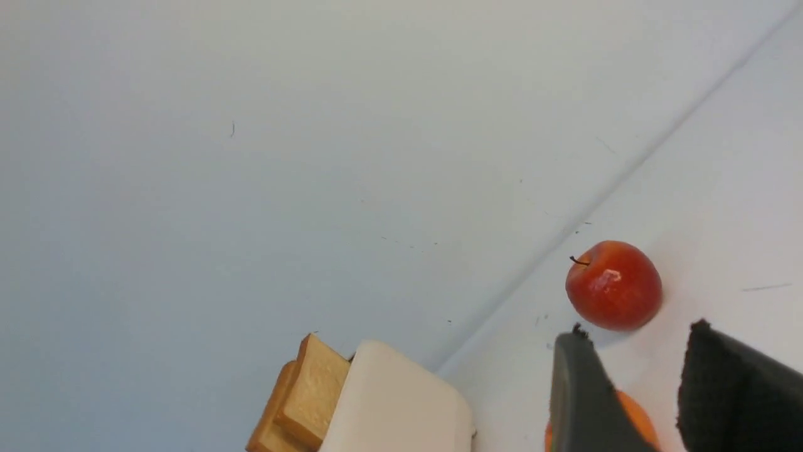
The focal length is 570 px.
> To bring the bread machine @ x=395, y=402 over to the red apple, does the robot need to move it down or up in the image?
up
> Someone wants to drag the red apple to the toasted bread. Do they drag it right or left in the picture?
left
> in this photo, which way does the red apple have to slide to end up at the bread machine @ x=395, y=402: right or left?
left
